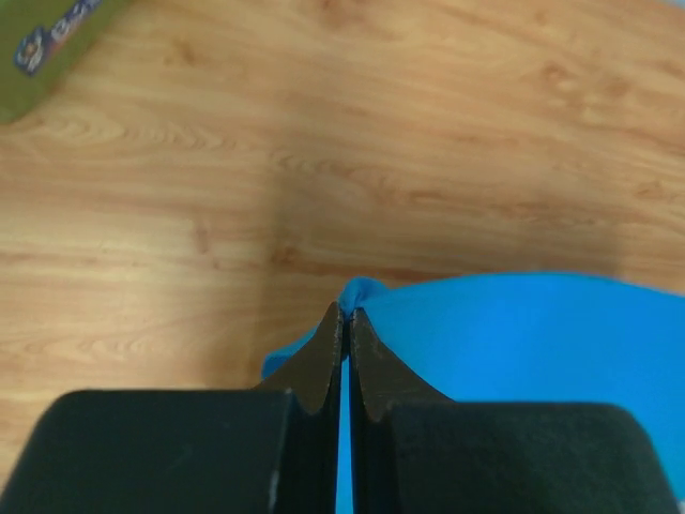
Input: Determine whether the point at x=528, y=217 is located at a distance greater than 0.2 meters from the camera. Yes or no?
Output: yes
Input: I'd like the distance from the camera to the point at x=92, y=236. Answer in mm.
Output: ~391 millimeters
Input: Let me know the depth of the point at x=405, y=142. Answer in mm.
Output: ~487 millimeters
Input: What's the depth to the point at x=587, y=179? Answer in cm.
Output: ~57.9 centimeters
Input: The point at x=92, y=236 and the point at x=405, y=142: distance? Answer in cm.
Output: ~34.2 centimeters
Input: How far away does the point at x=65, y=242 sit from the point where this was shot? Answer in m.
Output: ~0.384 meters
